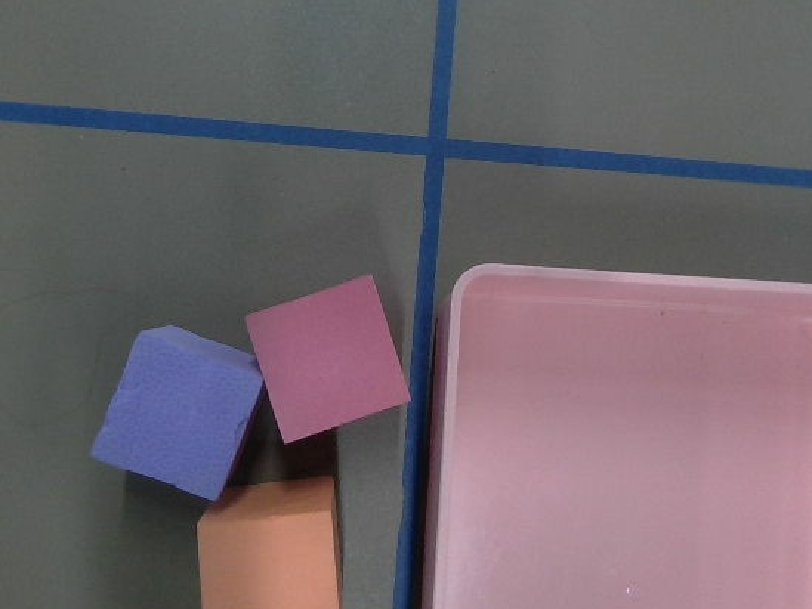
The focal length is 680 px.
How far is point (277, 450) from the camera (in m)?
0.353
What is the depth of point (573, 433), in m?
0.361
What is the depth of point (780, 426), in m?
0.366
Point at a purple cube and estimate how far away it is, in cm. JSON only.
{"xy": [179, 413], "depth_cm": 29.3}
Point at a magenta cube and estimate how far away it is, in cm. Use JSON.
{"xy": [327, 358], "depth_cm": 29.3}
